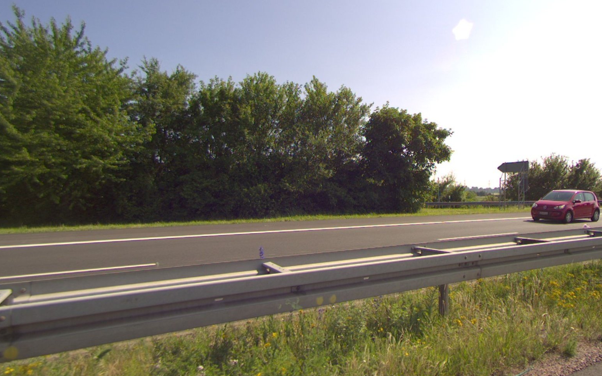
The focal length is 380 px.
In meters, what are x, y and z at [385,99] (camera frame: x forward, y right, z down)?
(23.89, 5.38, -5.40)

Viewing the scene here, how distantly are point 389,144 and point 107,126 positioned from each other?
16244 millimetres

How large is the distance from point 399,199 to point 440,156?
4.41 meters

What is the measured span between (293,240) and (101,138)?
50.5 feet

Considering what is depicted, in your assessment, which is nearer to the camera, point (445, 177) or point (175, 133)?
point (175, 133)

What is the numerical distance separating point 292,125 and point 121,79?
10.9m

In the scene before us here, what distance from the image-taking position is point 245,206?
19388 millimetres

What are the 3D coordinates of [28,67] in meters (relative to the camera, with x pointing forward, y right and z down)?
(21.38, -14.57, -6.22)

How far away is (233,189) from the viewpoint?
1976 centimetres

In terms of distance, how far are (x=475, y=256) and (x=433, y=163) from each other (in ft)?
64.3

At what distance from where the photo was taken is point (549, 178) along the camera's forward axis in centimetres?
4168

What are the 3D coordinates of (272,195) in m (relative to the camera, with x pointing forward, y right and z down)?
(21.13, -1.55, 0.41)

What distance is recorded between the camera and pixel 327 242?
10.3 metres

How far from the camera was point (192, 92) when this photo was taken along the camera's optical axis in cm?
2455

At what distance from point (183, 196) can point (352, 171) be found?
1048 centimetres

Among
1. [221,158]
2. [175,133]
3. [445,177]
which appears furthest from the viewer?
[445,177]

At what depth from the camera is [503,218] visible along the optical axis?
16688mm

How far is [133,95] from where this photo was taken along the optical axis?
23.9 metres

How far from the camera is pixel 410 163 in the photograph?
916 inches

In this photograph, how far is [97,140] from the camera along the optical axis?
21146 millimetres

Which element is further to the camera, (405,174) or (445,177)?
(445,177)

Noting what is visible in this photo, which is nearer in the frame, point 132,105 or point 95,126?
point 95,126

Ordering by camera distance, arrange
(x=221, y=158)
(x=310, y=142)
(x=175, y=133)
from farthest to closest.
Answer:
(x=175, y=133) > (x=221, y=158) > (x=310, y=142)
